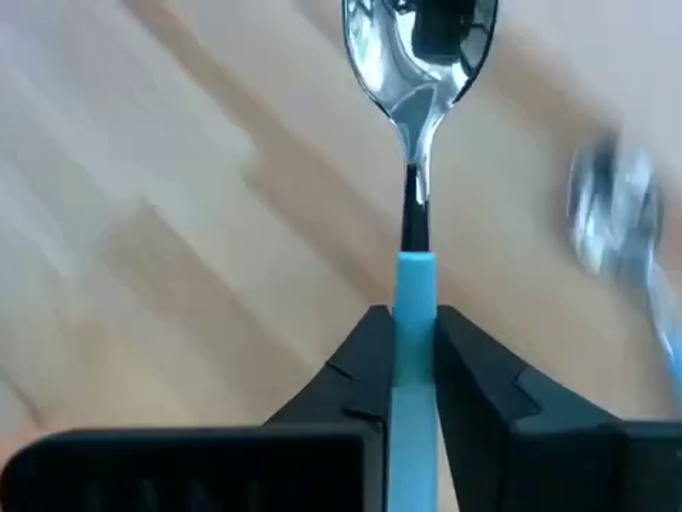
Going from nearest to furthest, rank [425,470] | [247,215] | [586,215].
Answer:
[425,470] → [586,215] → [247,215]

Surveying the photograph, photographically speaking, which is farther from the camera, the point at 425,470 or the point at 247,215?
the point at 247,215

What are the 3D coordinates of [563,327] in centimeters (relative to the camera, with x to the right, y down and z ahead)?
(7.3, 2.4, 14.7)

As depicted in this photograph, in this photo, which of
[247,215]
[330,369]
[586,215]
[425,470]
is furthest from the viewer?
[247,215]

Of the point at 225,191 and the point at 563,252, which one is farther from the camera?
the point at 225,191

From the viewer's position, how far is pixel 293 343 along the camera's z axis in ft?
0.540

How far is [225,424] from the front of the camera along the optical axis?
17.1cm

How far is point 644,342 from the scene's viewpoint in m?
0.142

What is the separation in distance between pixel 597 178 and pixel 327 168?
0.293 feet

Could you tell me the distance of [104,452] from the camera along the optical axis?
3.5cm

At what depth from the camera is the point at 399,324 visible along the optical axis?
95mm

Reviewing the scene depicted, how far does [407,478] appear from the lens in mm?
98

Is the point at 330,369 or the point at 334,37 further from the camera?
the point at 334,37

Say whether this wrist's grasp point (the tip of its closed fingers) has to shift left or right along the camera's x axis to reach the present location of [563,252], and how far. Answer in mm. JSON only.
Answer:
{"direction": "right", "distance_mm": 54}

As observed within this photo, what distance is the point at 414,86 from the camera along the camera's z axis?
3.45 inches

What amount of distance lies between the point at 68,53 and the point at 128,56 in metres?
0.024

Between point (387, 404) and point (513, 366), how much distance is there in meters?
0.024

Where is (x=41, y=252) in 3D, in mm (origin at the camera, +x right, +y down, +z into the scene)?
(-111, -1, 182)

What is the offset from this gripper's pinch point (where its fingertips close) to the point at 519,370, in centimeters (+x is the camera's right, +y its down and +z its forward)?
(0.9, 0.0, -3.5)

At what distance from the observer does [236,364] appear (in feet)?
0.554

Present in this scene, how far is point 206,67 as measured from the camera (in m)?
0.167

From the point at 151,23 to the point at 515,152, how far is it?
0.446 feet

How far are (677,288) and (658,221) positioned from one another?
0.88 inches

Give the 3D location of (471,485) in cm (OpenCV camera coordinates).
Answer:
(2.2, 3.9, 7.7)

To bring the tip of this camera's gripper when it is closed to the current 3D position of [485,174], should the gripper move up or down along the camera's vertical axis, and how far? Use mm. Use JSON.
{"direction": "up", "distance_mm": 46}

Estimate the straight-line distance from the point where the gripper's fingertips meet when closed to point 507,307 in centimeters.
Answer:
5.6

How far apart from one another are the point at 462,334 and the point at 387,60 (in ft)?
0.178
